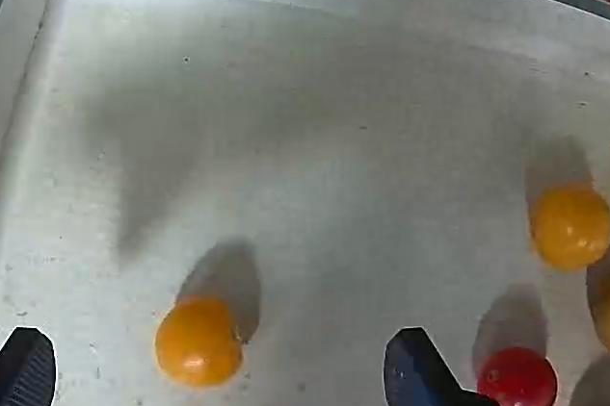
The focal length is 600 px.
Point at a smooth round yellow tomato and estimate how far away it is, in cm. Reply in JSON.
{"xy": [199, 351], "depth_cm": 13.5}
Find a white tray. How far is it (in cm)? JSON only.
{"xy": [344, 113], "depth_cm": 17.0}
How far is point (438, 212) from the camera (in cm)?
16.3
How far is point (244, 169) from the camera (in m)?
0.166
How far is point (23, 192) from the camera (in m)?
0.165
